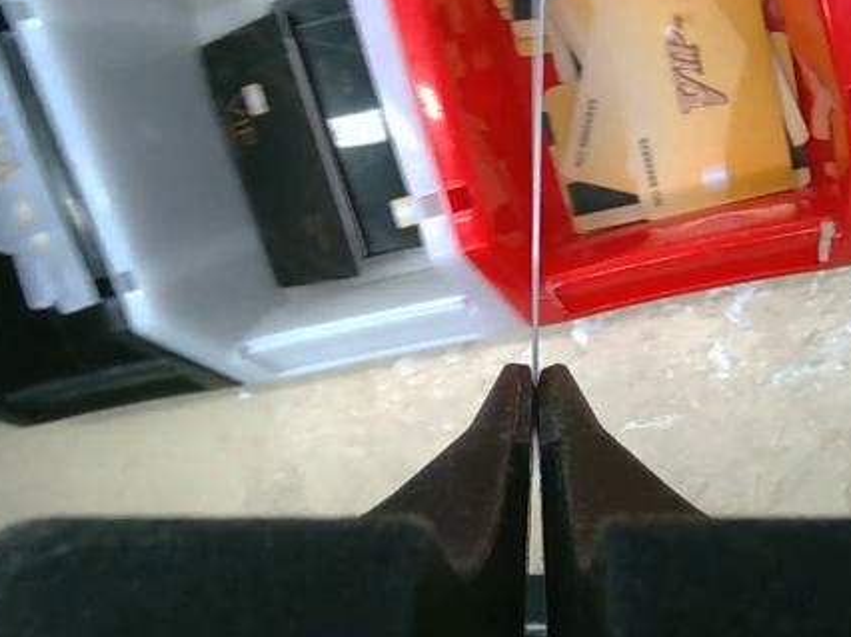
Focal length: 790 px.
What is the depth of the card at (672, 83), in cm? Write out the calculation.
Physical span ≈ 5.9 cm
Edge pixels: (601, 98), (774, 63)
Span in pixels = √((774 − 601)² + (98 − 63)²) = 177 px
Distance = focal length × physical span ÷ span in pixels = 790 × 5.9 ÷ 177 = 26.3 cm
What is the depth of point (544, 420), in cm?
11.5
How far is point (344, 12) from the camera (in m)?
0.281
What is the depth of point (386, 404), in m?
0.343
